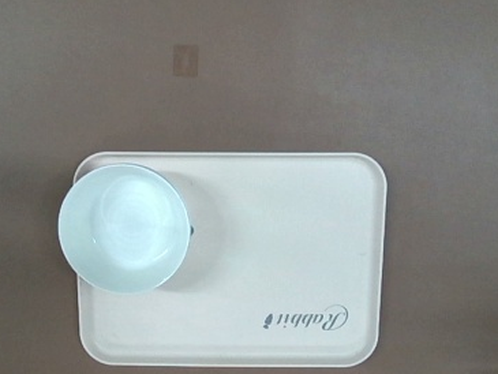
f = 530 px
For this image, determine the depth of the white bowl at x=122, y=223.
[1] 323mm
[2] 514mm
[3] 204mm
2
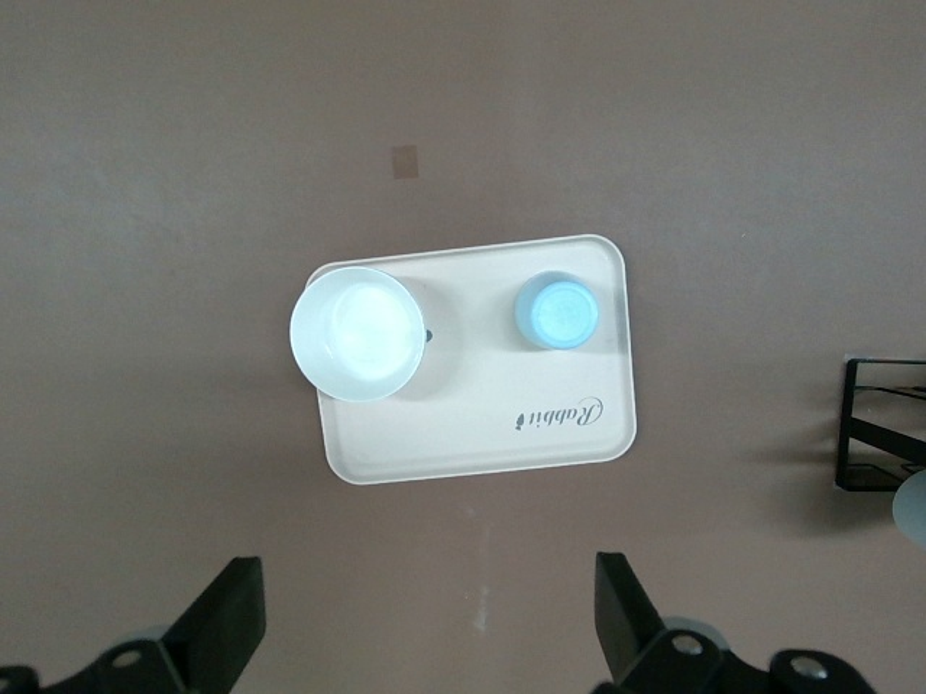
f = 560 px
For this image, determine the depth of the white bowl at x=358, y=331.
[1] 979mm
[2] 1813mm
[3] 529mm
3
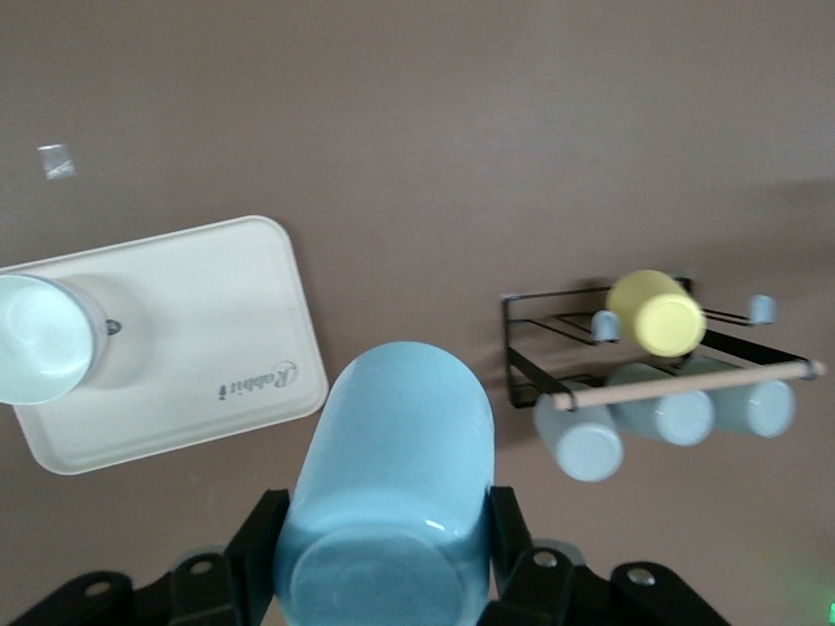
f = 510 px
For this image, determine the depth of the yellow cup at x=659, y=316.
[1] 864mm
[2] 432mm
2
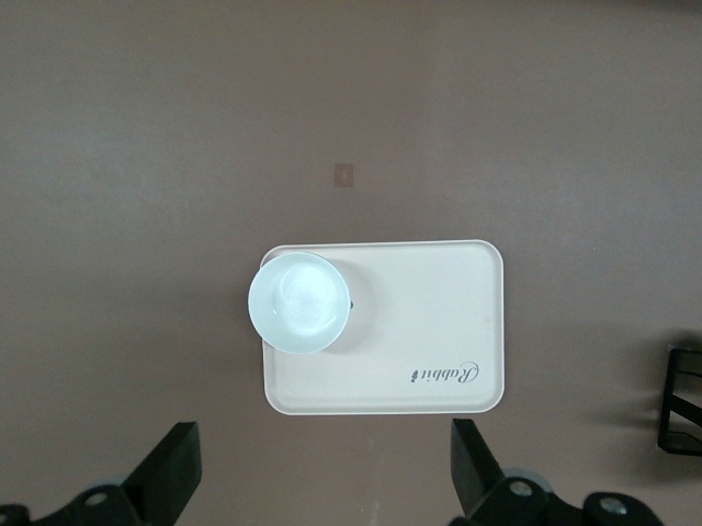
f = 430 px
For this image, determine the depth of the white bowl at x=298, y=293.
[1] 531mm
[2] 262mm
1
